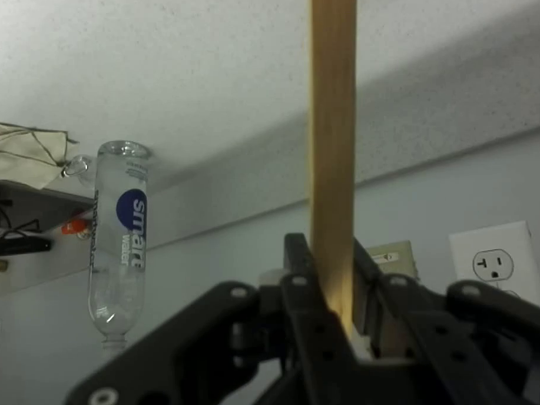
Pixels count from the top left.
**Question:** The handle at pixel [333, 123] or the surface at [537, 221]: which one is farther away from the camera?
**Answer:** surface at [537, 221]

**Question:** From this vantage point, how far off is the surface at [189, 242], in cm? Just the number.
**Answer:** 71

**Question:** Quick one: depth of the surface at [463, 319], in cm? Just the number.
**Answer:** 12

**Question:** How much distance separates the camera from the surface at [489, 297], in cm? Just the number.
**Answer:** 12

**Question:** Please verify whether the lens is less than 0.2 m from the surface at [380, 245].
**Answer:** no

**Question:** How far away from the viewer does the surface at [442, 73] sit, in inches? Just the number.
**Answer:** 19

